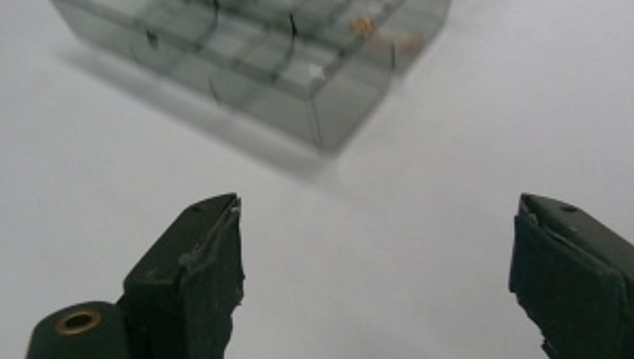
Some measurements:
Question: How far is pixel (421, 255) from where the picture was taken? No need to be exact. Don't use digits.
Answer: seven inches

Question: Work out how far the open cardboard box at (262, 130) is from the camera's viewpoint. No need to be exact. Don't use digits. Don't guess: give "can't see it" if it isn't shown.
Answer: can't see it

